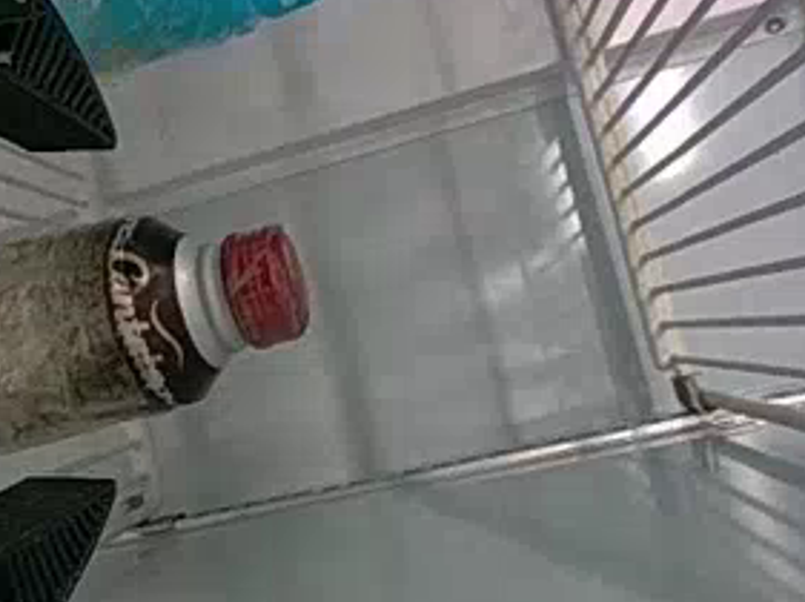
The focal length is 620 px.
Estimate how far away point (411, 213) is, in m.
0.344
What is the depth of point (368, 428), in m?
0.340
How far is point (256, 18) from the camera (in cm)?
20.4
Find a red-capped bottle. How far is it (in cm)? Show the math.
Position in the image: (73, 333)
Edge pixels: (69, 229), (117, 421)
Size in pixels = sqrt((117 - 69)**2 + (421 - 229)**2) = 198 px
Real size ~ 6.2 cm
Depth = focal length * real size / size in pixels = 620 * 6.2 / 198 = 19.4 cm
